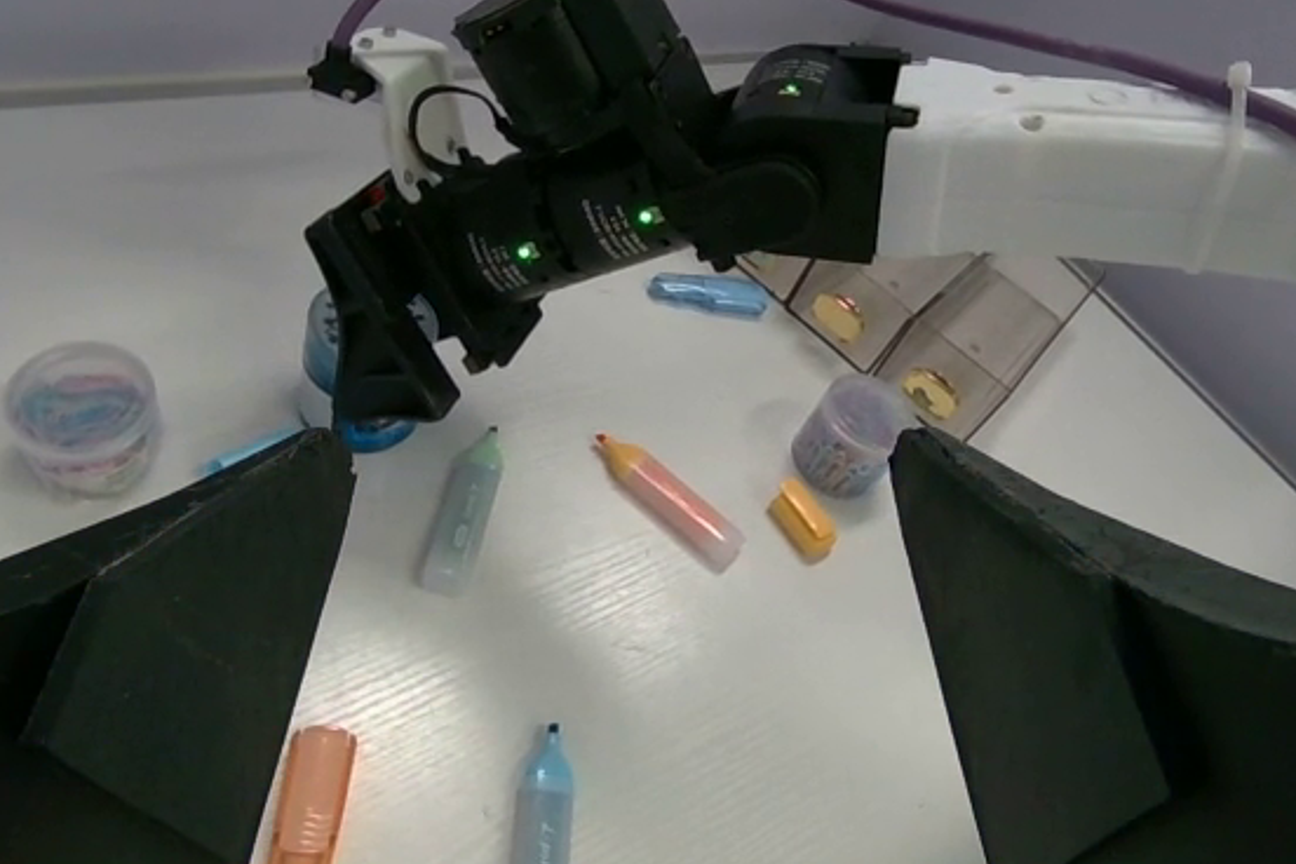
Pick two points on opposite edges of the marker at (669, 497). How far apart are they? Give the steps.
Real size ~ 10.1 cm
Edges: (601, 434), (734, 557)
Size in the image = sqrt((734 - 601)**2 + (557 - 434)**2) = 181 px
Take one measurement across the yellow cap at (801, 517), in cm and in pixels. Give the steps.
Real size ~ 4.2 cm
Edges: (780, 491), (827, 550)
Size in the image = sqrt((827 - 780)**2 + (550 - 491)**2) = 75 px
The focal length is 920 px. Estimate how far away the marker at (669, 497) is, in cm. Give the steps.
Distance = focal length * real size / size in the image = 920 * 10.1 / 181 = 51.3 cm
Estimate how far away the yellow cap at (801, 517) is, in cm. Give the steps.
Distance = focal length * real size / size in the image = 920 * 4.2 / 75 = 51.5 cm
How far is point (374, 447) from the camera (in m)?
0.48
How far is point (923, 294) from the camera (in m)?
0.73
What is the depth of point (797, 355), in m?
0.64
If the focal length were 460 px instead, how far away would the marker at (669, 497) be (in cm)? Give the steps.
Distance = focal length * real size / size in the image = 460 * 10.1 / 181 = 25.7 cm
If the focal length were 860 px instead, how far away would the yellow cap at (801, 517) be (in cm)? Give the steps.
Distance = focal length * real size / size in the image = 860 * 4.2 / 75 = 48.2 cm
